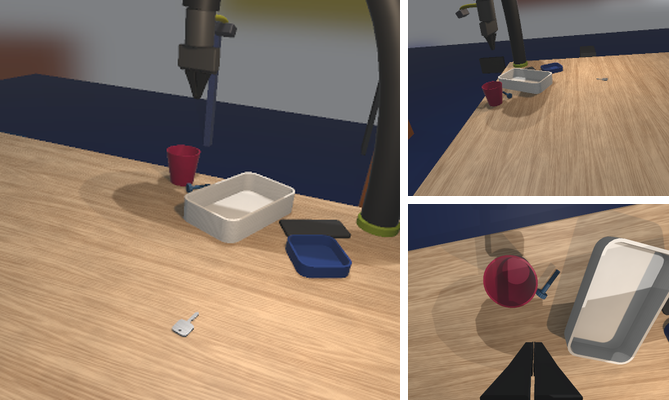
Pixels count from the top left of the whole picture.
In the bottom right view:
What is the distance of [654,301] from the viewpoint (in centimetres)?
35.6

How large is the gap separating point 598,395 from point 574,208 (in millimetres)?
933

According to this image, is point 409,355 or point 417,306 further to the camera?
point 409,355

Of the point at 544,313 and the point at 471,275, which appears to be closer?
the point at 471,275

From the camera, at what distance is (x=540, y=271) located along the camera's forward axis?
1.185 ft

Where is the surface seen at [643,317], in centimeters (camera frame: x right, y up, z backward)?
(21.9, -3.3, -37.6)

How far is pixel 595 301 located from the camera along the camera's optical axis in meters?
0.384

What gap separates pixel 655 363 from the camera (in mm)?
456

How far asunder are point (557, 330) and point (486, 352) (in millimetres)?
183

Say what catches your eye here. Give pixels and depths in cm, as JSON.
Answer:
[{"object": "bolt", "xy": [550, 281], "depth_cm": 35.3}, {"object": "bin", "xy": [620, 299], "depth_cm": 38.3}, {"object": "cup", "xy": [510, 281], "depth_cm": 36.4}]

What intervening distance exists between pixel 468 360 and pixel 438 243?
89.9cm

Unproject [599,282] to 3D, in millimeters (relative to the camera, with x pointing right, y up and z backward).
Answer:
(124, 39, -368)

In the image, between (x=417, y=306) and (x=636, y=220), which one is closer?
(x=636, y=220)

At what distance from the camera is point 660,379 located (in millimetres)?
478

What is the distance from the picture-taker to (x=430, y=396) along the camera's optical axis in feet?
1.621

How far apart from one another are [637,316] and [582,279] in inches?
5.96

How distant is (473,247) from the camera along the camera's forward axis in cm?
34.2

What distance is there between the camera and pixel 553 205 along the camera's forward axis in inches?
39.46
